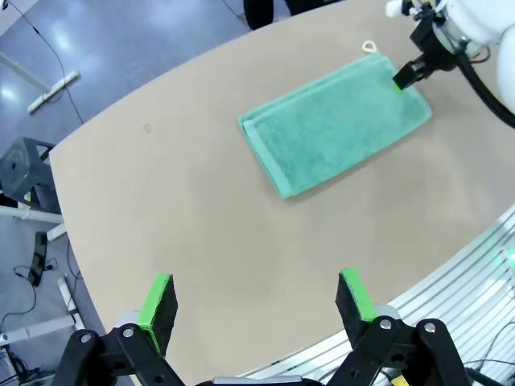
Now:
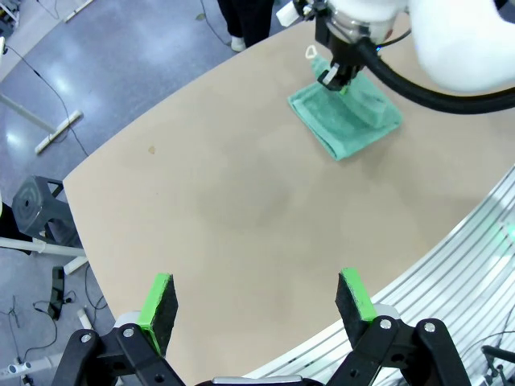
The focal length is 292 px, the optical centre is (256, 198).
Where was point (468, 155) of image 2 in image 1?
[484, 176]
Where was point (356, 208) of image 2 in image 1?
[365, 219]
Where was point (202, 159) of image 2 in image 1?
[202, 145]
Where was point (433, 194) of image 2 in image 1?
[444, 212]
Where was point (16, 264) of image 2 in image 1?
[0, 227]
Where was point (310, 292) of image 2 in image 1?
[305, 302]
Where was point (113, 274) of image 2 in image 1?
[95, 261]
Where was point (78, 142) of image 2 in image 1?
[72, 104]
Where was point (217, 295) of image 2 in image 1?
[206, 296]
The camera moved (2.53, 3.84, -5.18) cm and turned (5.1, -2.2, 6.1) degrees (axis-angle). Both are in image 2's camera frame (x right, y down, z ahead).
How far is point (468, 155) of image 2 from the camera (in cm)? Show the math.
In image 1: (484, 176)
Lens distortion: too large to triangulate
Estimated depth: about 51.3 cm
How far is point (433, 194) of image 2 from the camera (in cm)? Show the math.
In image 1: (444, 212)
Lens distortion: too large to triangulate
Estimated depth: about 50.8 cm
